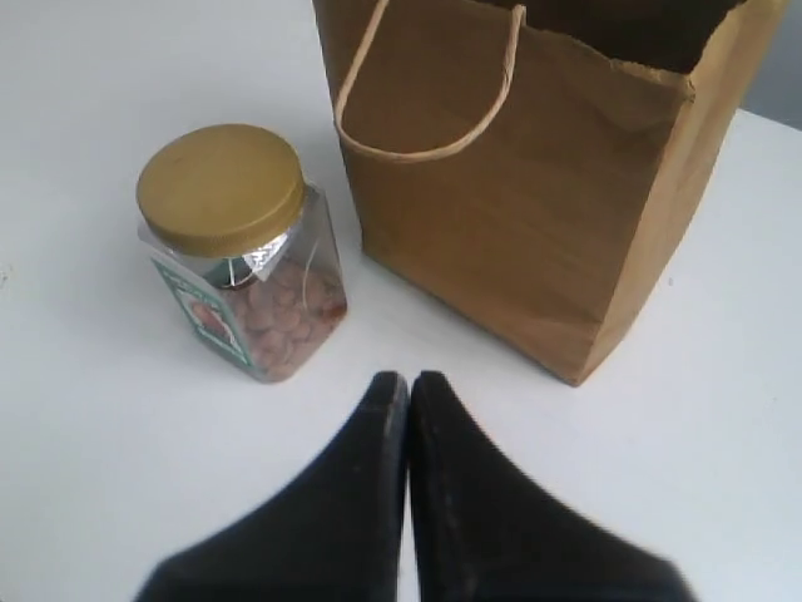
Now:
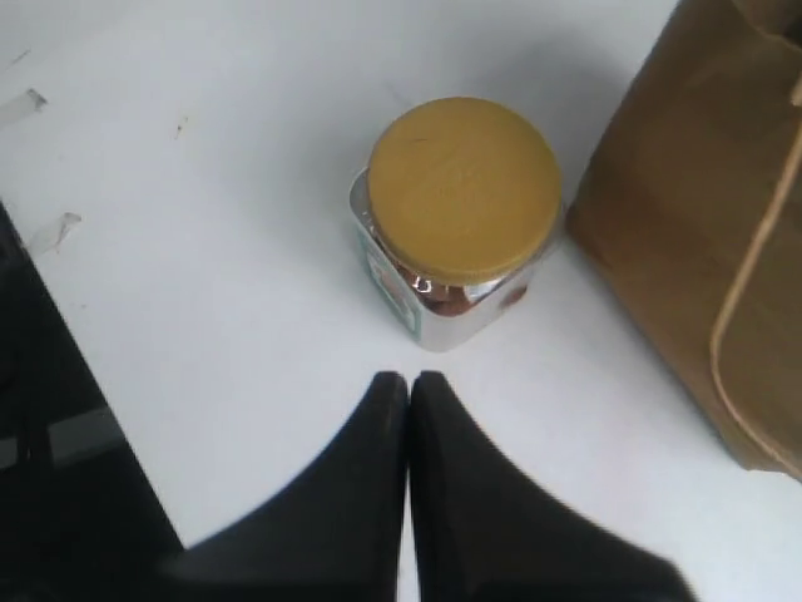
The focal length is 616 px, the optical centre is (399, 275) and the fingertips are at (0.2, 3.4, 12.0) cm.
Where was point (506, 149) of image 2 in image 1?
[249, 145]
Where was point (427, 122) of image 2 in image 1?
[180, 148]
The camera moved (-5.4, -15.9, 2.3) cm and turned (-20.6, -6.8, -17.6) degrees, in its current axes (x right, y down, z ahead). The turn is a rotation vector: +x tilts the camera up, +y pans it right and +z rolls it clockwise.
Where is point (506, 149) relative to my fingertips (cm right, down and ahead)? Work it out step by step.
Same point in image 1: (249, 145)
Lens distortion: small
Corrected for the turn = (249, 145) rotated by (20.6, 6.8, 17.6) degrees = (396, -146)
Parallax in y = -146 - 149 = -295 px
Pixels from centre = -146 - 275 = -421 px
Depth = (focal length * move down - pixels from centre * move ahead) / parallax = (616 * (-15.9) - (-421) * 2.3) / (-295) = (-9794.4 - (-968.3)) / (-295) = -8826.1 / (-295) = 29.9 cm
Right of the camera = (x - centre x) * depth / focal length = (506 - 399) * 29.9 / 616 = 5.2 cm
Down from the camera = (y - centre y) * depth / focal length = (149 - 275) * 29.9 / 616 = -6.1 cm
Offset = (right, down, depth) - fingertips = (5.2, -6.1, 29.9) - (0.2, 3.4, 12.0) = (5.0, -9.5, 17.9) cm
Would the fingertips close on that exact spot? no
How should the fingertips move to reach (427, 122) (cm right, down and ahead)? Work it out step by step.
Same point in image 1: (180, 148)
Lens distortion: small
Corrected for the turn = (180, 148) rotated by (20.6, 6.8, 17.6) degrees = (320, -163)
Parallax in y = -163 - 122 = -285 px
Pixels from centre = -163 - 275 = -438 px
Depth = (focal length * move down - pixels from centre * move ahead) / parallax = (616 * (-15.9) - (-438) * 2.3) / (-285) = (-9794.4 - (-1007.4)) / (-285) = -8787 / (-285) = 30.8 cm
Right of the camera = (x - centre x) * depth / focal length = (427 - 399) * 30.8 / 616 = 1.4 cm
Down from the camera = (y - centre y) * depth / focal length = (122 - 275) * 30.8 / 616 = -7.7 cm
Offset = (right, down, depth) - fingertips = (1.4, -7.7, 30.8) - (0.2, 3.4, 12.0) = (1.2, -11.1, 18.8) cm
Would the fingertips close on that exact spot? no
